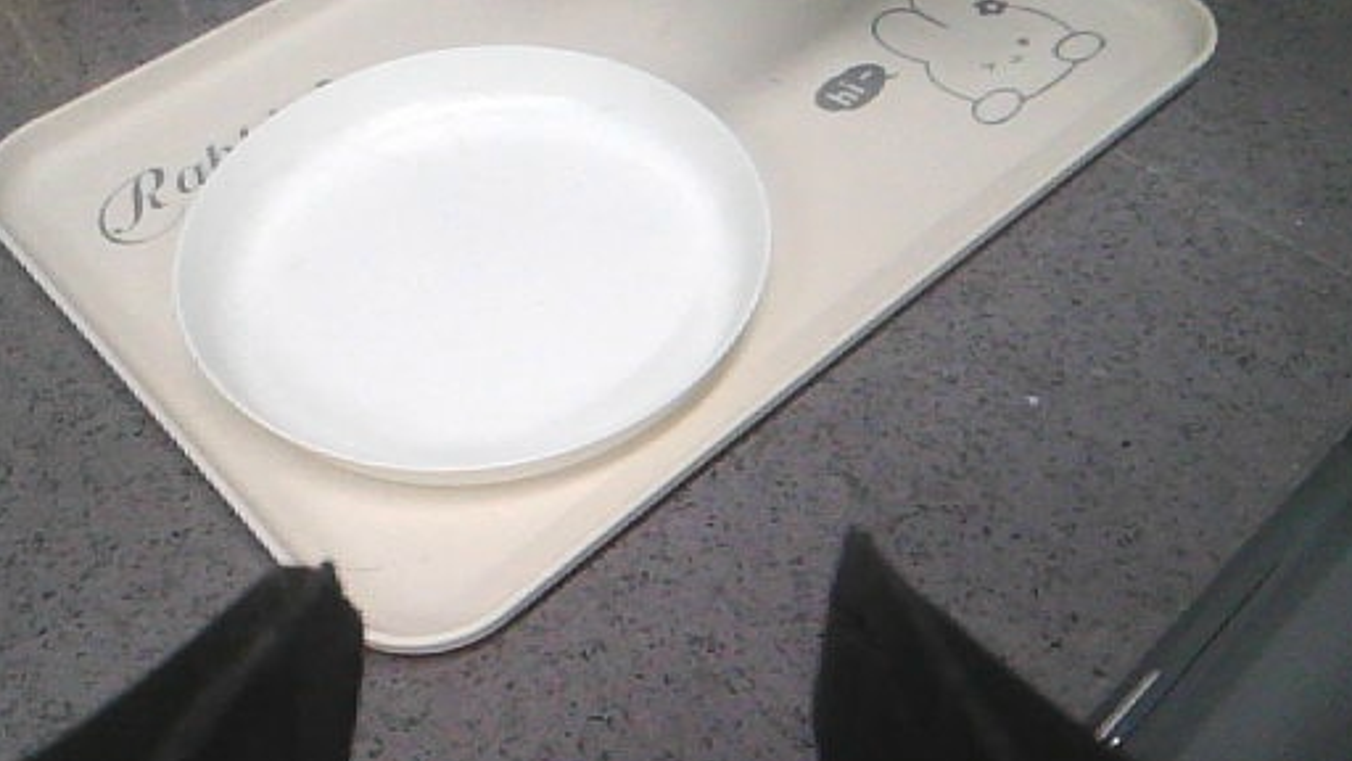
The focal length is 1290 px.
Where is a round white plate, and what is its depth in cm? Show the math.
Pixel: (471, 260)
Edges: (178, 291), (770, 237)
Size in the image = √((770 - 178)² + (291 - 237)²) = 594 px
Actual size ≈ 18.1 cm
Distance from the camera = focal length · actual size / size in the image = 1290 · 18.1 / 594 = 39.3 cm
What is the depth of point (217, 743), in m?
0.087
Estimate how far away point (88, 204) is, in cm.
44.9
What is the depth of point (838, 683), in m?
0.118
